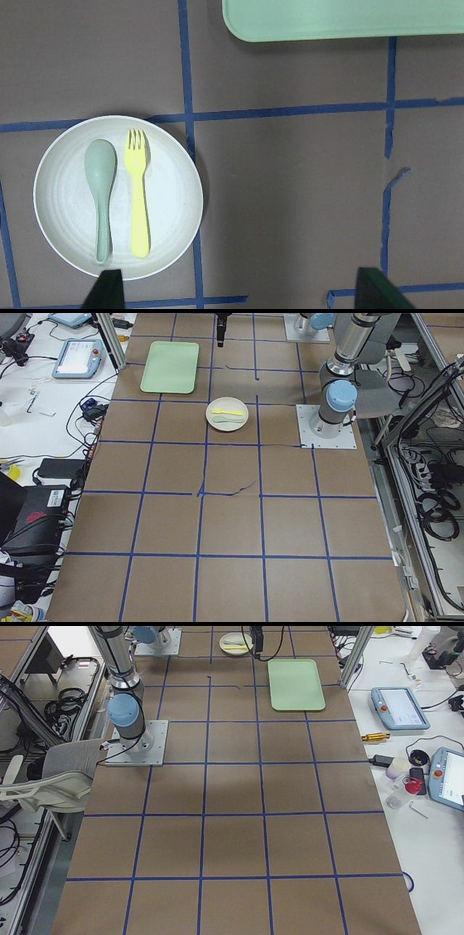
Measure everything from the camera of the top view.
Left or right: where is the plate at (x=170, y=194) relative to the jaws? To bring the tool in line with the plate at (x=170, y=194), nudge it left.
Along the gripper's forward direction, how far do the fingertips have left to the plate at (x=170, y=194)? Ignoring sideways offset, the plate at (x=170, y=194) is ahead of the fingertips along the gripper's pointing direction by 31.7 cm.
